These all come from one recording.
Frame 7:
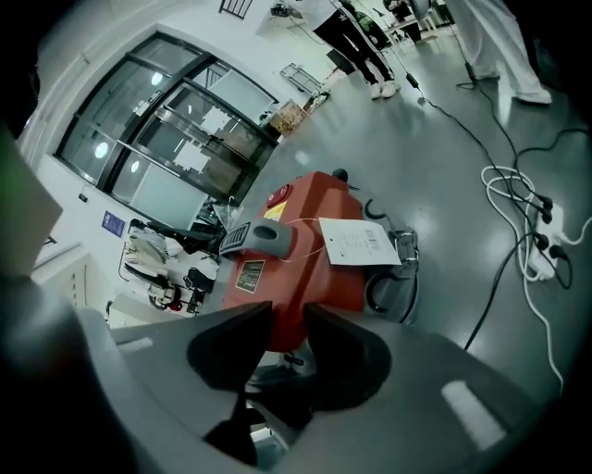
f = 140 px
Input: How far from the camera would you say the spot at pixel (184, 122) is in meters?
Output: 1.69
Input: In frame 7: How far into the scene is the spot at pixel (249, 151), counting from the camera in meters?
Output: 2.48
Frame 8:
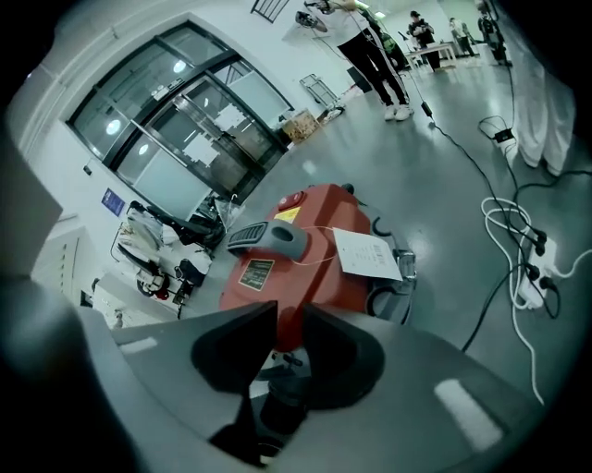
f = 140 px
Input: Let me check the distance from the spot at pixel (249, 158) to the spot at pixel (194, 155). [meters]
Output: 1.02
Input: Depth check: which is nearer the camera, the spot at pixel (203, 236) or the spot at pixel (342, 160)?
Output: spot at pixel (342, 160)
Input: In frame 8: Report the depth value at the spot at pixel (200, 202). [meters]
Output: 2.31
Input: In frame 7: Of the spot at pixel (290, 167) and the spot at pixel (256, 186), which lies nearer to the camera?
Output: spot at pixel (290, 167)
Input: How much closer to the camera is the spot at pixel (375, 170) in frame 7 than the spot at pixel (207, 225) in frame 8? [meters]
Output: 1.94
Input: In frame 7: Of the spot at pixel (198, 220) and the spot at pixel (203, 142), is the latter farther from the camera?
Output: no
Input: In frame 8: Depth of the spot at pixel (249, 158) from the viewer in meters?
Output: 2.50
